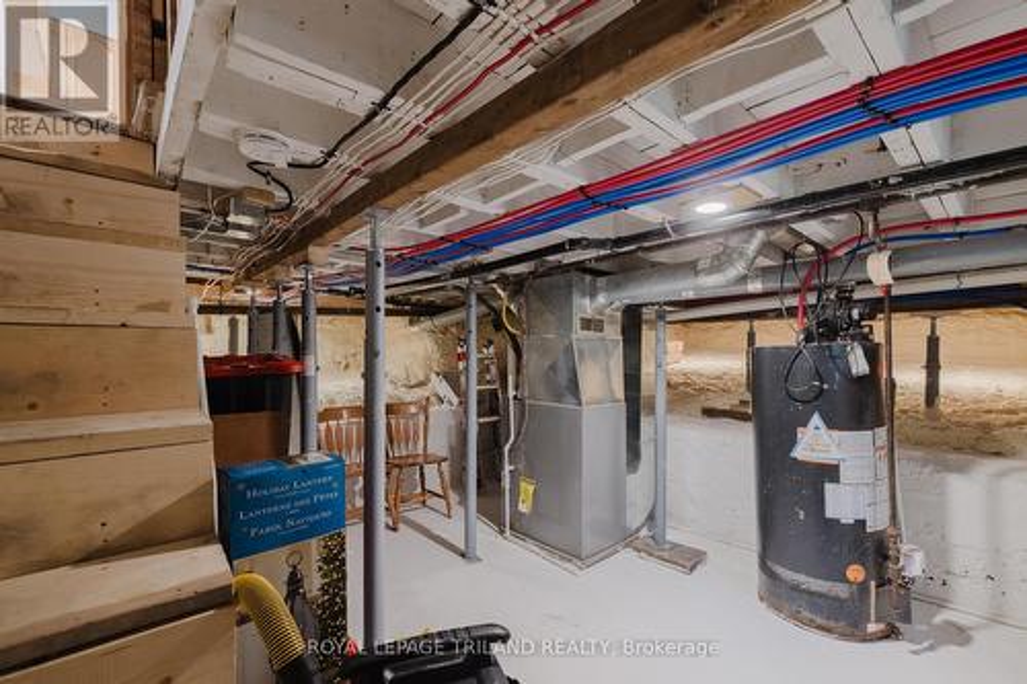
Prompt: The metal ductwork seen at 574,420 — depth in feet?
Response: 11.3

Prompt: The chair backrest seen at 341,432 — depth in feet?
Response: 13.7

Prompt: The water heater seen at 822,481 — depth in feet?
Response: 8.3

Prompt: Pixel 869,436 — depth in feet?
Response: 8.2

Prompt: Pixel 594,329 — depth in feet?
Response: 11.7

